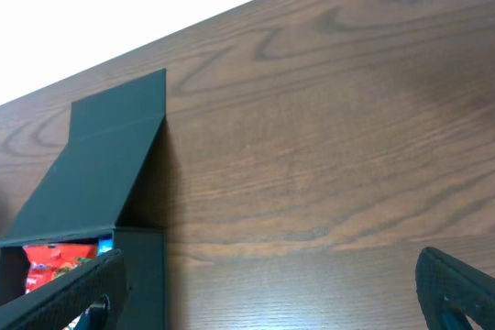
Prompt: What forward distance along the gripper's axis separates the fingertips from the red KitKat packet seen at (53, 259) (centimeters)? Reply in plain English.
Response: In the pointing direction, the distance still to close between the jaws and the red KitKat packet seen at (53, 259) is 22.4 centimeters.

Prompt: Where does the red KitKat packet seen at (53, 259) sit laterally compared with the fingertips (centimeters)? Reply in plain English.
Response: Centering the tool tip on the red KitKat packet seen at (53, 259) calls for a sideways translation of 28.1 centimeters to the left.

